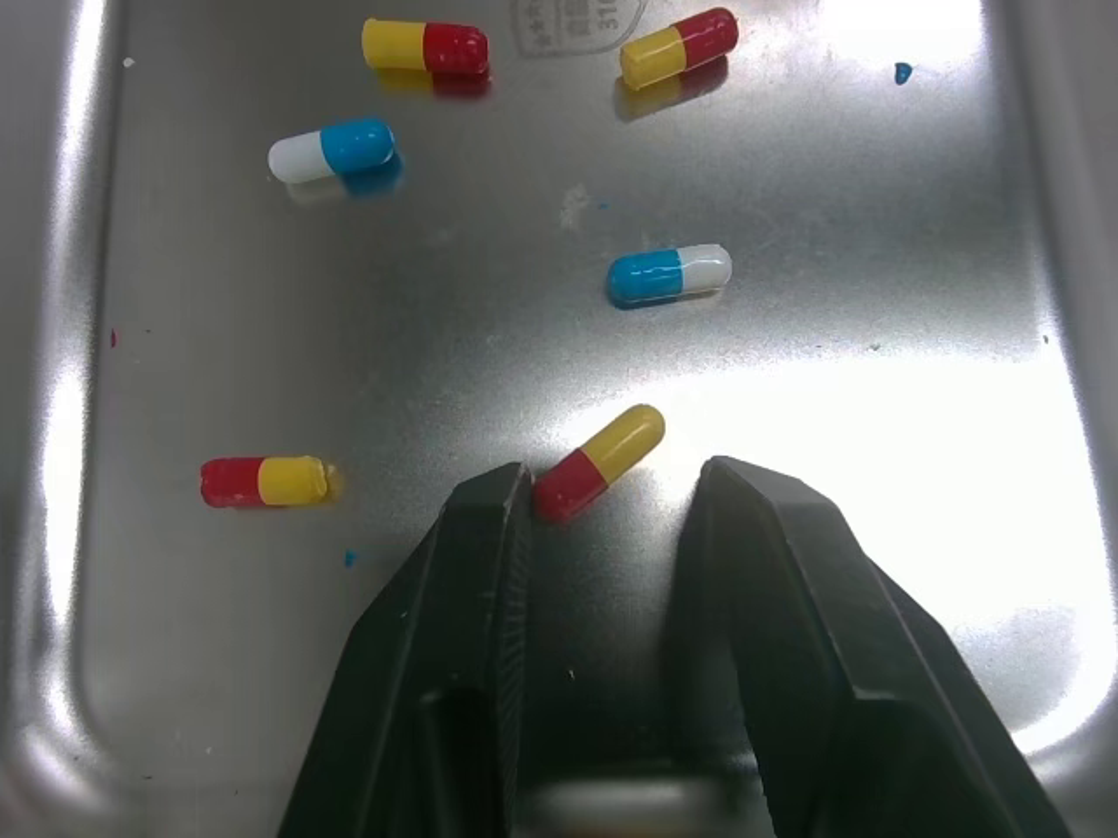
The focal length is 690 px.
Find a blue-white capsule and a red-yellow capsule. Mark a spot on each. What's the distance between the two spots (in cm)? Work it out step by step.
Blue-white capsule: at (355, 147), depth ≈ 11.0 cm
Red-yellow capsule: at (619, 446), depth ≈ 9.9 cm
Gap across the image ≈ 6.3 cm
Depth gap = 11.0 − 9.9 = 1.1 cm
Total distance = √(gap across the image² + depth gap²) = √(6.3² + 1.1²) = 6.4 cm
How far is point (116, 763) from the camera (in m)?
0.10
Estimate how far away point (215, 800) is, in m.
0.10
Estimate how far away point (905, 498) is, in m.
0.10
